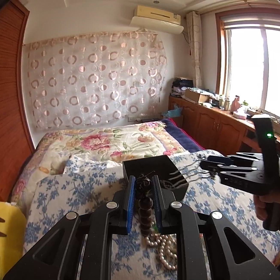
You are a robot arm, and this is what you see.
distance from the blue floral bedspread at (x=75, y=193) to the surface at (x=179, y=46) is roughly 2.59 metres
As for the surface at (x=89, y=168) and the blue floral bedspread at (x=75, y=193), the farther away is the surface at (x=89, y=168).
In this image, the depth of the surface at (x=191, y=72) is roughly 2.02 metres.
In camera coordinates, the surface at (x=179, y=46) has a depth of 1.90 metres.
Measured from the camera, the surface at (x=150, y=75) is 2.00 metres away.
The camera's distance to the surface at (x=105, y=54) comes out to 1.65 metres.
